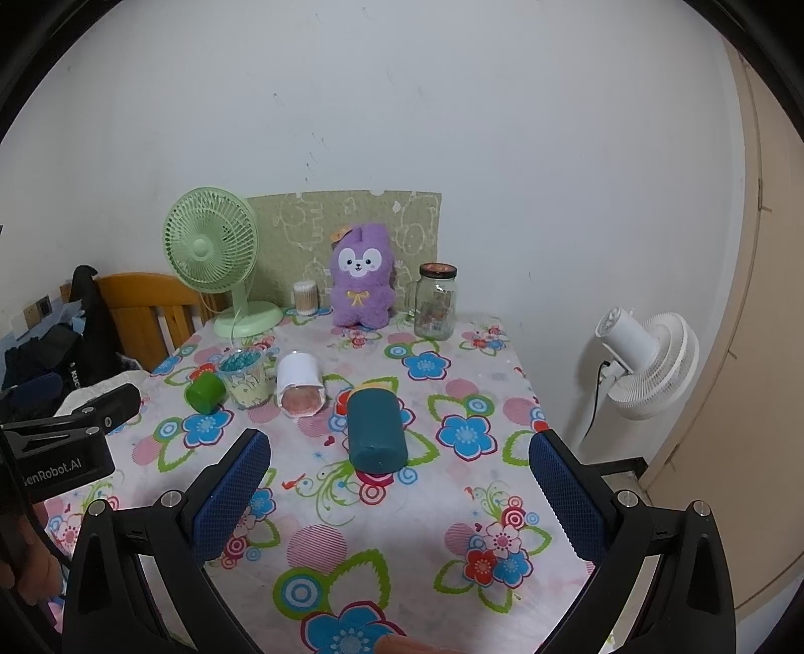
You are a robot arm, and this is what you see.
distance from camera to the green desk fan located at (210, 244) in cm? The depth is 47.8 cm.
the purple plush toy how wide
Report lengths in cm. About 12.3 cm.
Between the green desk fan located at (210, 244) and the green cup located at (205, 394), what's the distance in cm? approx 28.3 cm
